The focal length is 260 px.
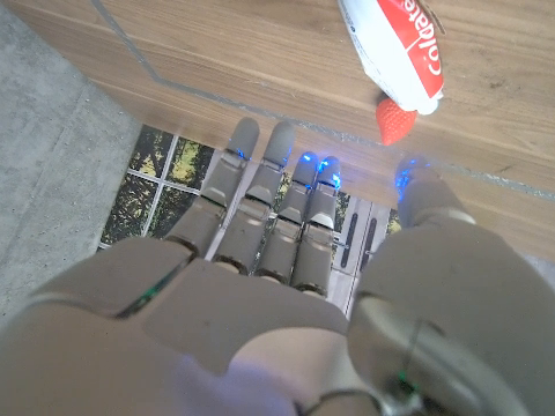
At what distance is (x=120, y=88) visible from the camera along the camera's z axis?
0.55 meters

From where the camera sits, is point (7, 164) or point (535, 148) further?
point (7, 164)

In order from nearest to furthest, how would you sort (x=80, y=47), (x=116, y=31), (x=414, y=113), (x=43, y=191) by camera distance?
(x=414, y=113)
(x=116, y=31)
(x=80, y=47)
(x=43, y=191)

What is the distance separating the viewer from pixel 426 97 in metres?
0.21

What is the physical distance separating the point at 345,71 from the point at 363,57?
0.246ft

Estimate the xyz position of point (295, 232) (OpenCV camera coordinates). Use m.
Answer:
(0.008, 0.010, 0.115)

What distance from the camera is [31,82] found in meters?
0.49

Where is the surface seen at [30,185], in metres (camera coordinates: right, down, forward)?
(-0.481, -0.040, 0.531)

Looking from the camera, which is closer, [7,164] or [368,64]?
[368,64]

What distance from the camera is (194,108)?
0.51 m

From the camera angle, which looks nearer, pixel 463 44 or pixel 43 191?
pixel 463 44

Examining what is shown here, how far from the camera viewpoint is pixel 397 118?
10.18 inches

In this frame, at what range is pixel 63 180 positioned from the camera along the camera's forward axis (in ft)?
1.93

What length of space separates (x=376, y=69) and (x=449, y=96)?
0.10 metres

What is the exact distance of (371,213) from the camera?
61.4 centimetres

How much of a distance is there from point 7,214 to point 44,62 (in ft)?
0.88

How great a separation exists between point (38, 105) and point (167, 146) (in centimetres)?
26.2

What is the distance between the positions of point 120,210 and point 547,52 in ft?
2.71

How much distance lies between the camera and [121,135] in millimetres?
693

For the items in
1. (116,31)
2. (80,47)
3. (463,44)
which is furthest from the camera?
(80,47)

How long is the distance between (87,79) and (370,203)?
2.199 feet

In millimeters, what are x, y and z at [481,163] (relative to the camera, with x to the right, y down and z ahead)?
(264, -53, 325)

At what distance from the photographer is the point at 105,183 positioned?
68.9 centimetres
